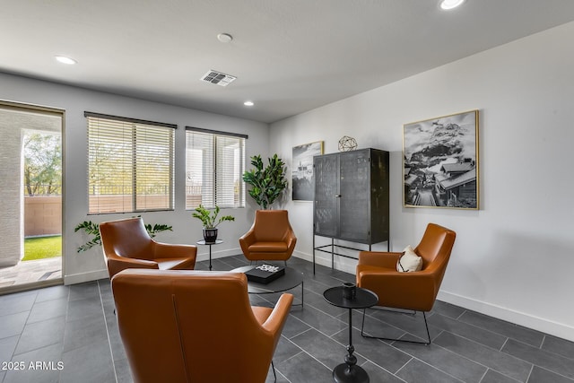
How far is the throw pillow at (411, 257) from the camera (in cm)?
255.1
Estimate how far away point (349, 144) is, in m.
4.137
